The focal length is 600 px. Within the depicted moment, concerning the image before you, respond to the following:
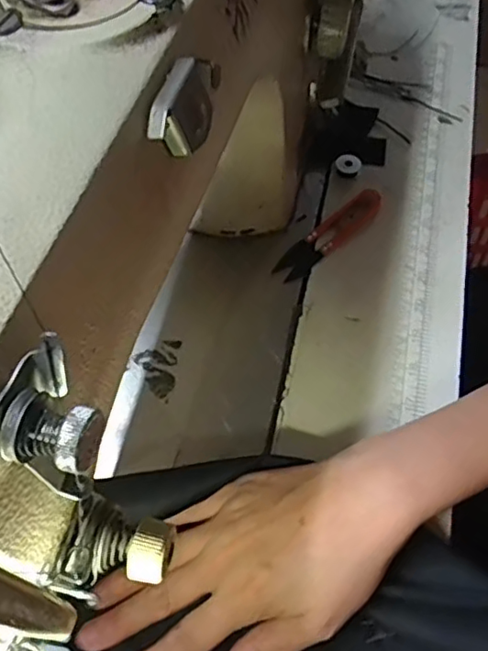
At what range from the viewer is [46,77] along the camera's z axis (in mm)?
183

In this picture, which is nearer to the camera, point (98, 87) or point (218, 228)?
point (98, 87)

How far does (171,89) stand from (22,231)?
0.243 feet

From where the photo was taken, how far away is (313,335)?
0.41 m

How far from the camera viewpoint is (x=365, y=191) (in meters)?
0.46

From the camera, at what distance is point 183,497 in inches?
12.90

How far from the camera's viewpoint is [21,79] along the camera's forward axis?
0.601 ft

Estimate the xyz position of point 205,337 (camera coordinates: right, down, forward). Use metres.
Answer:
(-0.026, 0.008, 0.412)

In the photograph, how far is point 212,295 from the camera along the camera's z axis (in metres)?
0.43

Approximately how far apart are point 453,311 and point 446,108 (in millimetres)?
203

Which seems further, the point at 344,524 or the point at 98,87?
the point at 344,524

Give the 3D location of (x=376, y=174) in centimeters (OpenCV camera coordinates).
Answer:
(10.6, -12.0, 47.6)

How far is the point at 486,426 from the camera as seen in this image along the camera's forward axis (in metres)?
0.30

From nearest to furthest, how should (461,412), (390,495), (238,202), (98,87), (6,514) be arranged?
(6,514)
(98,87)
(390,495)
(461,412)
(238,202)

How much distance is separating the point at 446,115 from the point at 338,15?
0.568 ft

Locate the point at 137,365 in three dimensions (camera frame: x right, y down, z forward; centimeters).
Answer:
(-7.0, 2.6, 40.1)

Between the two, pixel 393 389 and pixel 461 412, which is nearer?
pixel 461 412

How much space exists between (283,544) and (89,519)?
0.12 metres

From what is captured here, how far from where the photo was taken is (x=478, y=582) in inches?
11.38

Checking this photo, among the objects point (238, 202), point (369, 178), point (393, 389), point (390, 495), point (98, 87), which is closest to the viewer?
point (98, 87)

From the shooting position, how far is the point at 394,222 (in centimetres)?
45.7

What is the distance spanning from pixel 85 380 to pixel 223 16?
158mm

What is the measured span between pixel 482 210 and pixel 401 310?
20.42 inches
